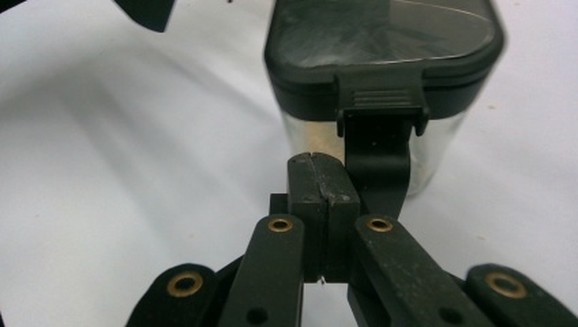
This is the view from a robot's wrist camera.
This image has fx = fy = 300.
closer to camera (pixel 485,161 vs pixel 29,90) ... pixel 485,161
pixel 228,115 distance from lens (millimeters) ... 209
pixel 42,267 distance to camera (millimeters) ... 171
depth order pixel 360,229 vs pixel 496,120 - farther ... pixel 496,120
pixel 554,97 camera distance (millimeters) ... 170
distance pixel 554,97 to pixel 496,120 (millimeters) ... 37
